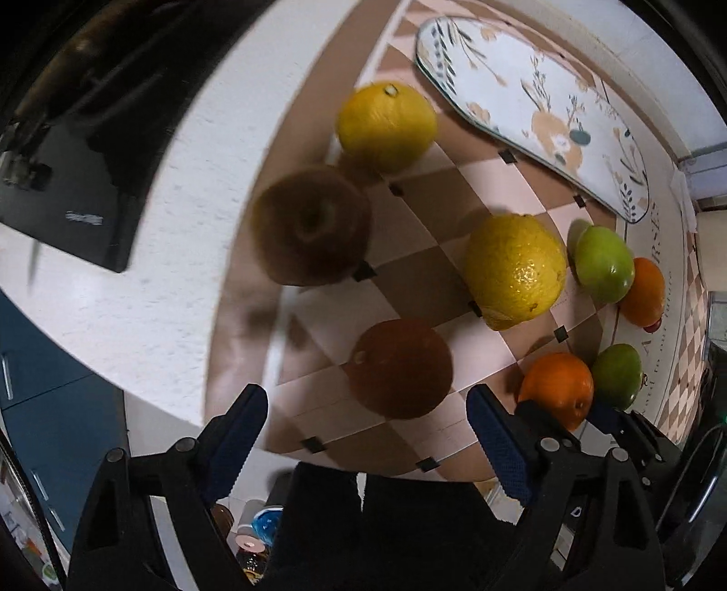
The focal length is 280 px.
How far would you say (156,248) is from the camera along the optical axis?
0.157 meters

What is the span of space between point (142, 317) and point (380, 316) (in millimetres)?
175

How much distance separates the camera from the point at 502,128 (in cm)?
16.1

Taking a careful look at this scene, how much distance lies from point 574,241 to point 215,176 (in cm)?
28.3

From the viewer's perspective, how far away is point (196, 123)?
152mm

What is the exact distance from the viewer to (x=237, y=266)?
163mm

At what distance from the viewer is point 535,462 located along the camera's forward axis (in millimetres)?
61

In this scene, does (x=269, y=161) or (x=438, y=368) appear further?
(x=269, y=161)

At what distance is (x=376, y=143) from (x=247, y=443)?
0.147 meters

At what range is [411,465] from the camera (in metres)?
0.180

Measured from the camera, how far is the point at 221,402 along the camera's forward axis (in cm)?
16.7

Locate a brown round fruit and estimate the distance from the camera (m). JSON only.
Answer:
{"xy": [400, 368], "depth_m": 0.127}

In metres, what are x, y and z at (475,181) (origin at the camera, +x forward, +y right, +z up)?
(0.172, 0.078, 0.090)

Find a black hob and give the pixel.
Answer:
[67, 182]

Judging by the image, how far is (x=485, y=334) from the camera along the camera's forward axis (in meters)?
0.179

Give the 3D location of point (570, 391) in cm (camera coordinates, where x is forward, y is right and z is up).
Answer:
(13.9, 13.3, -5.4)

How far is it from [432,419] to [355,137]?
18.2 cm

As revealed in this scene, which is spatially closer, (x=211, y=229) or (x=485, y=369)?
(x=211, y=229)

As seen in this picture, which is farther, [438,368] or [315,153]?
[315,153]
